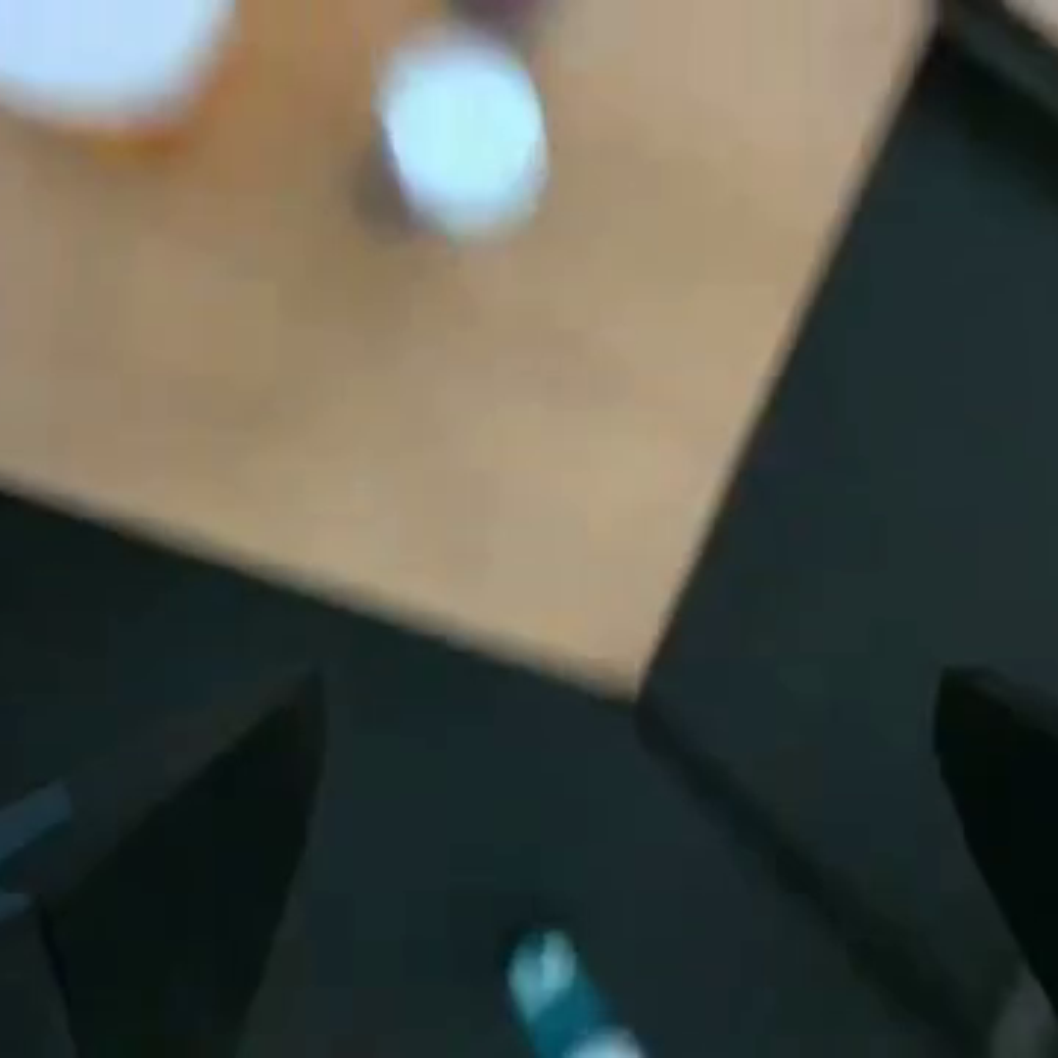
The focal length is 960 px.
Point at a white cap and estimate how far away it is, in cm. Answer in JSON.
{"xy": [459, 101], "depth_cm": 15.4}
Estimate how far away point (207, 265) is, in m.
0.21
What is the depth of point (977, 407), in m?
0.33
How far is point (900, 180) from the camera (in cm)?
30.7
